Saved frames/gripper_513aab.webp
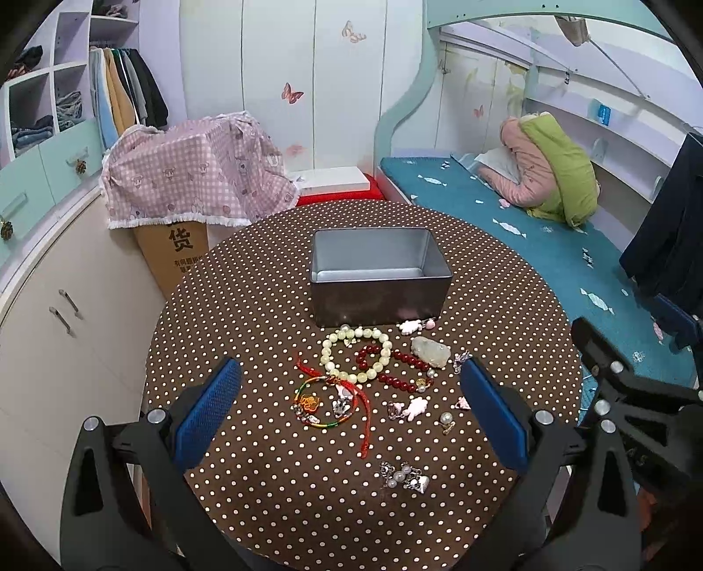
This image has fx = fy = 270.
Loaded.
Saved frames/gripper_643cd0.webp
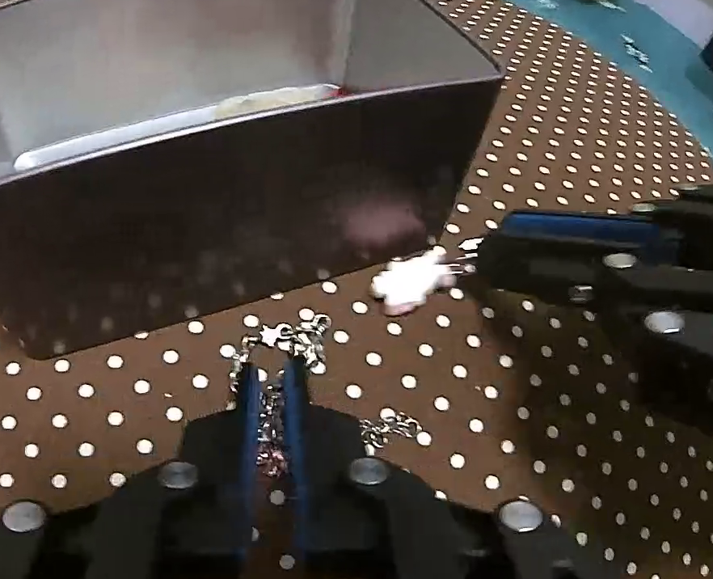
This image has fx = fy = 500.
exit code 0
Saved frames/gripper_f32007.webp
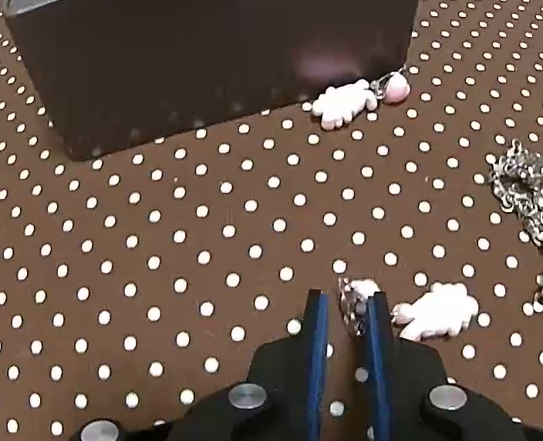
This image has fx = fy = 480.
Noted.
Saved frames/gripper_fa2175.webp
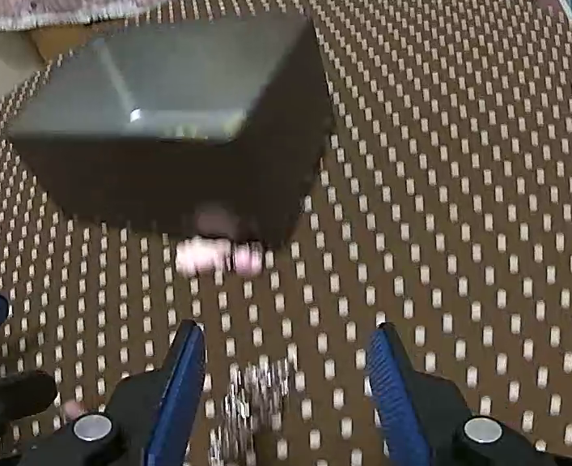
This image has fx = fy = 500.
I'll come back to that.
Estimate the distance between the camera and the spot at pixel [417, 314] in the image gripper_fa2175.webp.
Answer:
18.5 centimeters
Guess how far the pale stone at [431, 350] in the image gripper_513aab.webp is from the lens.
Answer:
25.9 centimeters
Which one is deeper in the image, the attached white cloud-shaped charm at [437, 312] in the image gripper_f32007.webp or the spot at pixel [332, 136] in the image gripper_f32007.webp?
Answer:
the spot at pixel [332, 136] in the image gripper_f32007.webp
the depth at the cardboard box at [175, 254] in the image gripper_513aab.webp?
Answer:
94.8 centimeters
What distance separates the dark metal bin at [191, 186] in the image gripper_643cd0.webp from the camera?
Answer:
9.5 centimeters
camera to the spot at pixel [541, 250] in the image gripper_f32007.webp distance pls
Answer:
14.2 centimeters
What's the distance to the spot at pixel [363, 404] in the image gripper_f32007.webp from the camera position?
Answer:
12.2 centimeters
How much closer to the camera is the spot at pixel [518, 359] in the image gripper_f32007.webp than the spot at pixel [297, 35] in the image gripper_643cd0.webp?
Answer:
5.0 centimeters
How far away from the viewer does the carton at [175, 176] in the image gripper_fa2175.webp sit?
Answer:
19.6 centimeters
